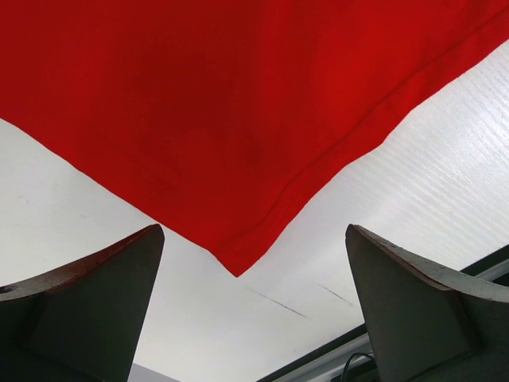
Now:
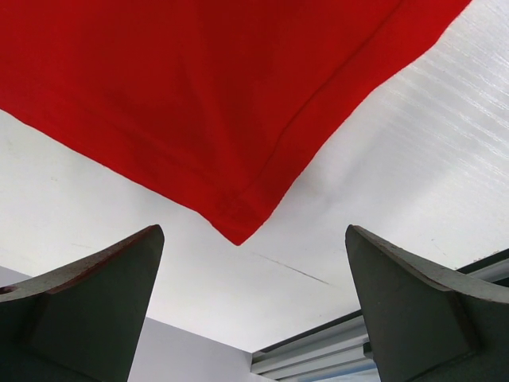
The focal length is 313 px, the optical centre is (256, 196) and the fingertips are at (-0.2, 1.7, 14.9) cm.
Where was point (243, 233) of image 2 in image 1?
[243, 266]
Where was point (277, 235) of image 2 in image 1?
[269, 270]
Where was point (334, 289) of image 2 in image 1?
[309, 321]
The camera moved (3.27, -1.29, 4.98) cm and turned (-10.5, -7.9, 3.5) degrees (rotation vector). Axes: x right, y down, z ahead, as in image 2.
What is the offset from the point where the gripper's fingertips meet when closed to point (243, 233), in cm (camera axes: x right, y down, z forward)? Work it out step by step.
Same point in image 1: (243, 266)
Lens distortion: small
Without the rotation = (243, 266) rotated by (10.5, 7.9, -3.5) degrees = (289, 207)
Parallax in x = 289 - 243 = 46 px
Pixels from centre = 289 - 256 = 33 px
Depth = (focal length * move right - pixels from centre * move ahead) / parallax = (313 * 3.27 - 33 * 4.98) / 46 = (1023.51 - 164.34) / 46 = 859.17 / 46 = 18.7 cm
Right of the camera = (x - centre x) * depth / focal length = (243 - 256) * 18.7 / 313 = -0.8 cm
Down from the camera = (y - centre y) * depth / focal length = (233 - 196) * 18.7 / 313 = 2.2 cm
Offset = (right, down, depth) - fingertips = (-0.8, 2.2, 18.7) - (-0.2, 1.7, 14.9) = (-0.6, 0.5, 3.8) cm
Would closing now pinch that exact spot? no
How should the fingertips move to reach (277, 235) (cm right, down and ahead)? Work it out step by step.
Same point in image 1: (269, 270)
Lens distortion: small
Without the rotation = (269, 270) rotated by (10.5, 7.9, -3.5) degrees = (315, 210)
Parallax in x = 315 - 277 = 38 px
Pixels from centre = 315 - 256 = 59 px
Depth = (focal length * move right - pixels from centre * move ahead) / parallax = (313 * 3.27 - 59 * 4.98) / 38 = (1023.51 - 293.82) / 38 = 729.69 / 38 = 19.2 cm
Right of the camera = (x - centre x) * depth / focal length = (277 - 256) * 19.2 / 313 = 1.3 cm
Down from the camera = (y - centre y) * depth / focal length = (235 - 196) * 19.2 / 313 = 2.4 cm
Offset = (right, down, depth) - fingertips = (1.3, 2.4, 19.2) - (-0.2, 1.7, 14.9) = (1.5, 0.7, 4.3) cm
Would closing now pinch that exact spot? no
